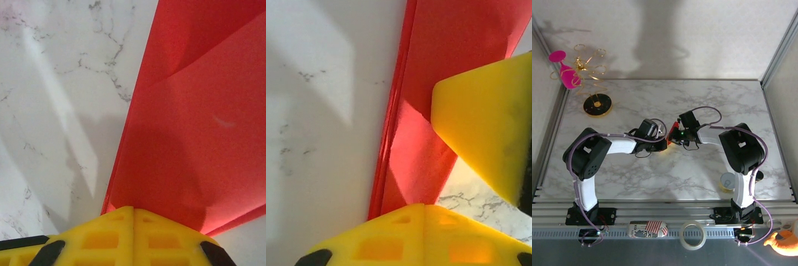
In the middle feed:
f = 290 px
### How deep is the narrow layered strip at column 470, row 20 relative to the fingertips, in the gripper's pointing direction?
I'd say 0.035 metres.

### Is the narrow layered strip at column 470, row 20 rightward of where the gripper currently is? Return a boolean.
True

